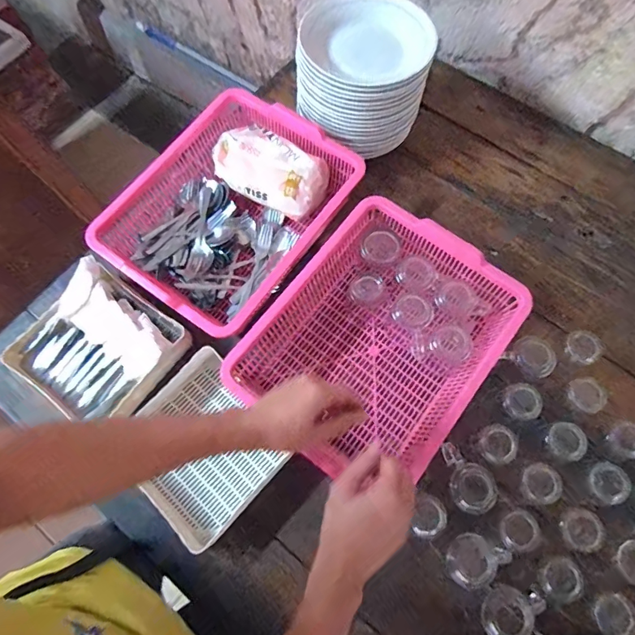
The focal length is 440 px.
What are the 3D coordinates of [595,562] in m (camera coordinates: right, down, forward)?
(0.357, 0.314, 0.565)

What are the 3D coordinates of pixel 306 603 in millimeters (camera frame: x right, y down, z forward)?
(-11, 277, 435)

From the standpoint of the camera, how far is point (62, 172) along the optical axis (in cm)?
181.0

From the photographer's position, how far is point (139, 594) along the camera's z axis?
0.531 m

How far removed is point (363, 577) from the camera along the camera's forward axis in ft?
1.435

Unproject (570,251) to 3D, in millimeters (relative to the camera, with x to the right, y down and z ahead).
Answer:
(460, -121, 785)

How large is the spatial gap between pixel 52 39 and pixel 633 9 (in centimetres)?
231.5

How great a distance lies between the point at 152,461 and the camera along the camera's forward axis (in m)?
0.437

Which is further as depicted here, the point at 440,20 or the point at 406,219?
the point at 440,20

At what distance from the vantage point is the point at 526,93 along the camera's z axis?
982 mm

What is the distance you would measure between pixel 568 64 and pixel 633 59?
12.4cm

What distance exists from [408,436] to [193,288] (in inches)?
16.88

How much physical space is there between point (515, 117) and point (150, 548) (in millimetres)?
1068

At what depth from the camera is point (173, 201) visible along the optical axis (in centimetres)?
81.8

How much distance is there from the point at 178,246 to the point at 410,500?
1.808 ft

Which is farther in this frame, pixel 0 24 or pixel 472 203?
pixel 0 24

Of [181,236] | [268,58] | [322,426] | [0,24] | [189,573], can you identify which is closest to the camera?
[322,426]

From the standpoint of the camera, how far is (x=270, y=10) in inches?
49.94

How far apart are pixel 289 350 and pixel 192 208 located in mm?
314

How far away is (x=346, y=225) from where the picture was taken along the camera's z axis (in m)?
0.704

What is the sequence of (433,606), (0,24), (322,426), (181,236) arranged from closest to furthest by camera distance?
(322,426), (433,606), (181,236), (0,24)

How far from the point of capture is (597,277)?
0.757 m

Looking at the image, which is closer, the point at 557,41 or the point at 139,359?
the point at 139,359
